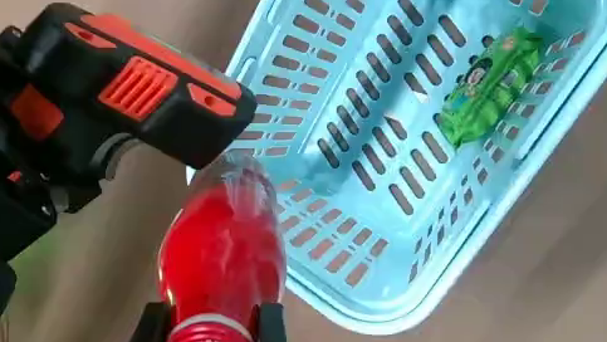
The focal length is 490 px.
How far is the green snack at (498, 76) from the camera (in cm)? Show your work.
Physical size ≈ 11.6 cm
Opposite edges: (449, 141), (531, 33)
Size in the image = √((531 − 449)² + (141 − 33)²) = 136 px
Distance from the camera = focal length × physical size ÷ size in the image = 490 × 11.6 ÷ 136 = 41.8 cm
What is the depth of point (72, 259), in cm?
76.4
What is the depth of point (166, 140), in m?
0.201
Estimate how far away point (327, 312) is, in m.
0.383
